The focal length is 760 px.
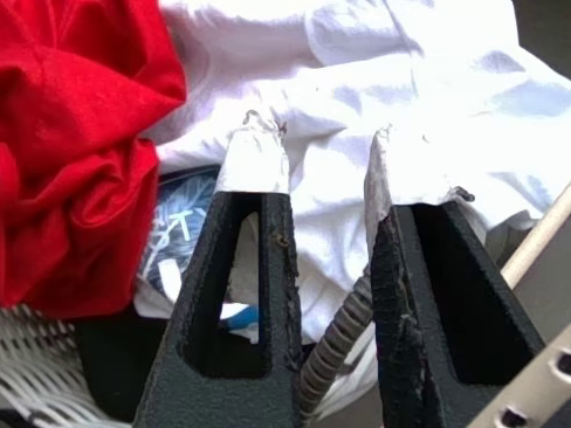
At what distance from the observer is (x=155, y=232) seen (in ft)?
1.348

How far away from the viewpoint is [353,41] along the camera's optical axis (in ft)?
1.169

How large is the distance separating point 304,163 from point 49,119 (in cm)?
12.9

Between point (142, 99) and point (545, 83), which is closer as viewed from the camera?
point (545, 83)

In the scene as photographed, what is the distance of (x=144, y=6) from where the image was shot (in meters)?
0.403

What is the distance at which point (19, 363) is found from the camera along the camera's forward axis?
494mm

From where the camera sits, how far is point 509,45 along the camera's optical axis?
1.049 feet

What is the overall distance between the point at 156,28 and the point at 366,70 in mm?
125

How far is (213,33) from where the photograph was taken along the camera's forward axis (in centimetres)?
40.9

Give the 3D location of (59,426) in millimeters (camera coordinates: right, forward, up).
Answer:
(-132, 444, -124)

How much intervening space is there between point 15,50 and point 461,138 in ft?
0.757

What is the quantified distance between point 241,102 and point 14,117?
0.375 ft

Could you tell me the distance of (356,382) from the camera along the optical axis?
34.9cm

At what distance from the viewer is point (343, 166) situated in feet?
1.117

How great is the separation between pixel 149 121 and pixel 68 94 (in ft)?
0.148

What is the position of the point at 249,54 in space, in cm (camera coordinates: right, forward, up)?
(-1.9, 40.2, 8.5)

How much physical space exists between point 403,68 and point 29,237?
0.207 metres

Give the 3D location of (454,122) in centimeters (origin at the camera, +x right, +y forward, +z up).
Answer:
(7.2, 32.3, 3.9)

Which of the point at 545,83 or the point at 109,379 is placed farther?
the point at 109,379

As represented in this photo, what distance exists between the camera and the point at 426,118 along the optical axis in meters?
0.329
